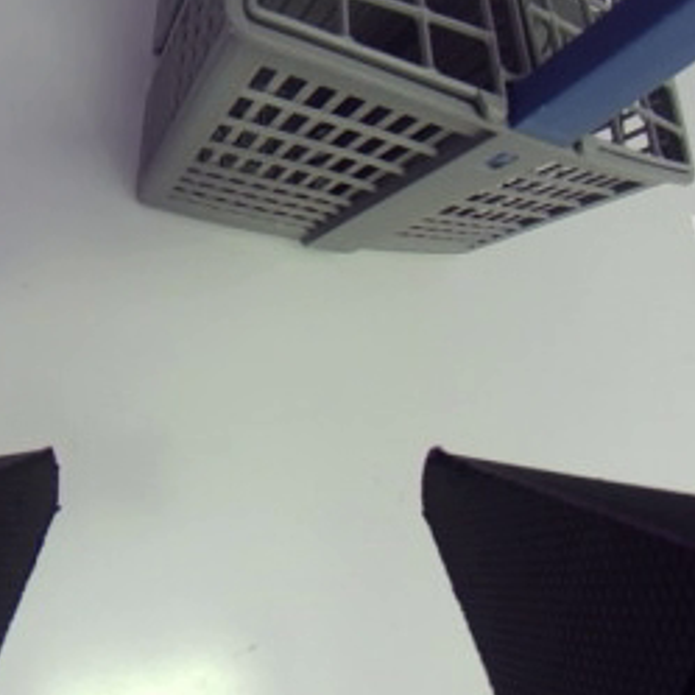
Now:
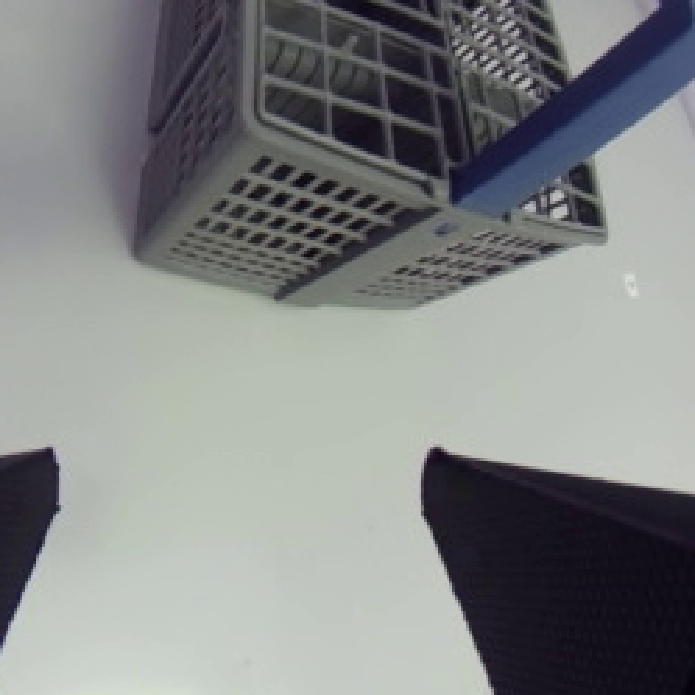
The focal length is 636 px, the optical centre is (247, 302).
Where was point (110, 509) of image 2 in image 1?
[107, 485]
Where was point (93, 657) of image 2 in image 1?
[88, 647]
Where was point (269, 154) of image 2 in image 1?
[271, 64]
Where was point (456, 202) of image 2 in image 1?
[515, 125]
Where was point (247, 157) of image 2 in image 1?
[243, 68]
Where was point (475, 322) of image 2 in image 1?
[534, 269]
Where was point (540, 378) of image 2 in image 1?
[604, 334]
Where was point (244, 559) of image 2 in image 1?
[261, 541]
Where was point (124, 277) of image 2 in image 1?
[126, 219]
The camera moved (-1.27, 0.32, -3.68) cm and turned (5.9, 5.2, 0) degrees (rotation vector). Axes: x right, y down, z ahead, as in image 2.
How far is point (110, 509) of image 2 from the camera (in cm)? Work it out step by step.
Same point in image 1: (107, 485)
Lens distortion: too large to triangulate
Estimated depth ≈ 22.7 cm
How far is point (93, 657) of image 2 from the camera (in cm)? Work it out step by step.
Same point in image 1: (88, 647)
Lens distortion: too large to triangulate
Estimated depth ≈ 20.7 cm
